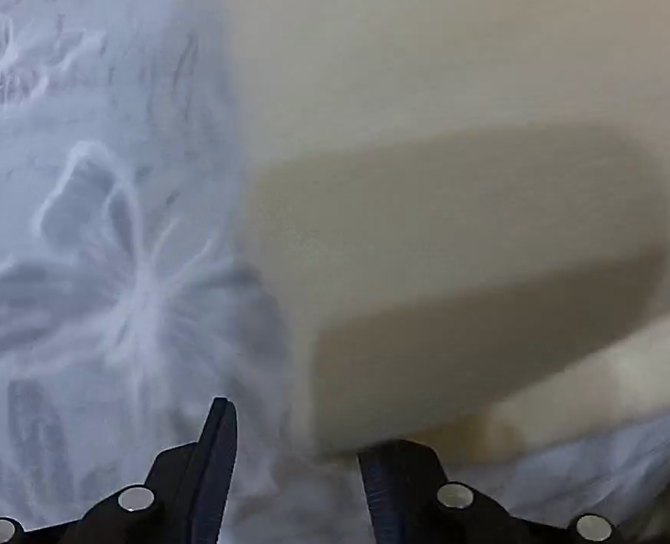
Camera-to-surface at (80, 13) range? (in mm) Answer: 244 mm
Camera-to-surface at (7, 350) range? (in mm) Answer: 149 mm
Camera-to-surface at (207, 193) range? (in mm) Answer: 195 mm
